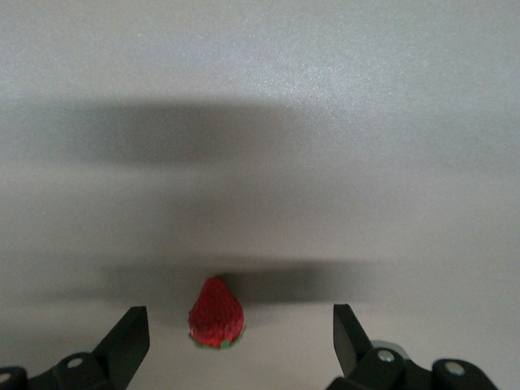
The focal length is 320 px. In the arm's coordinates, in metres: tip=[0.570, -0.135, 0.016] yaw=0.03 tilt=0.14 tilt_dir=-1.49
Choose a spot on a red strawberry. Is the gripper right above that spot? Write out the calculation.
Red strawberry: at (215, 320)
Spot straight below the gripper: (243, 286)
Gap right in the picture ≈ -0.014 m
Gap up in the picture ≈ -0.009 m
Picture right, in the arm's axes = (cos(yaw), sin(yaw)) = (cos(0.03), sin(0.03)) = (1.000, 0.030)
Picture up, in the arm's axes = (-sin(yaw), cos(yaw)) = (-0.030, 1.000)
Move = gap right * picture right + gap up * picture up = -0.014 * (1.000, 0.030) + (-0.009) * (-0.030, 1.000) = (-0.014, -0.009) m
Target = tip + move = (0.570, -0.135) + (-0.014, -0.009) = (0.556, -0.144) m
Length of the move = sqrt((-0.014)^2 + (-0.009)^2) = 0.017 m
Lined up (within 0.02 m)? 0.017 < 0.02, so yes
